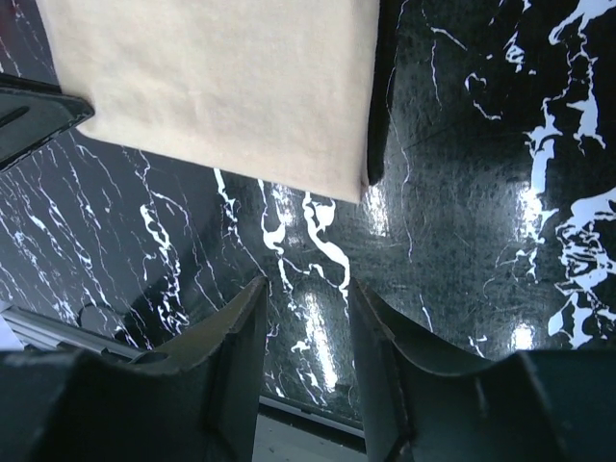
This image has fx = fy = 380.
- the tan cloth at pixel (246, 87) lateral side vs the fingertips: Left
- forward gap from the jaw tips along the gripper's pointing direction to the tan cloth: 111 millimetres
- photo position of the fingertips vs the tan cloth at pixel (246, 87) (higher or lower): Lower
